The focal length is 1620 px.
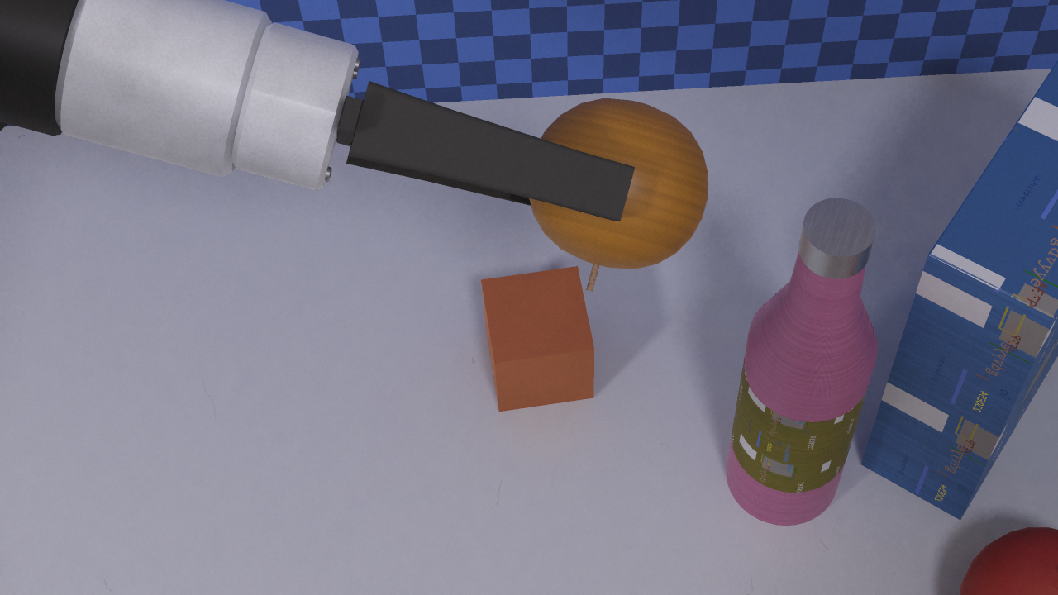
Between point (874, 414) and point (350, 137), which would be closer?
point (350, 137)

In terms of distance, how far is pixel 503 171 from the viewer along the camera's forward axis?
546 millimetres

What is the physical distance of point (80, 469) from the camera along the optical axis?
883 mm

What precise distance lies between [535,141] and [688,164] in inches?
2.47

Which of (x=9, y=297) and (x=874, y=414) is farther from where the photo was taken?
(x=9, y=297)

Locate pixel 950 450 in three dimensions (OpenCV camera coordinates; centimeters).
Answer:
(21.1, 7.7, 80.7)

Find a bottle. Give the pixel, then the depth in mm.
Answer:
(806, 373), 729 mm

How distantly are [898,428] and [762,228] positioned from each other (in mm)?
180

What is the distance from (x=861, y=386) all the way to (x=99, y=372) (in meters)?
0.43

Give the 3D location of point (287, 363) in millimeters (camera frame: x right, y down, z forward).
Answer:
(-137, 37, 916)

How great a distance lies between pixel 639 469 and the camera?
0.87 m

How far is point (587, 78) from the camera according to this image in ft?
3.29

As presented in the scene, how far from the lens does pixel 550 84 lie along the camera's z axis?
1.01 metres

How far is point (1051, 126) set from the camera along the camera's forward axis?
0.74m

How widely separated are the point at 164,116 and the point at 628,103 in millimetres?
164

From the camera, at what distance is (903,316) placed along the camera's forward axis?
0.92 m

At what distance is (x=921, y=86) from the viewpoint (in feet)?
3.32

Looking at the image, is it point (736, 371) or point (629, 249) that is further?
point (736, 371)
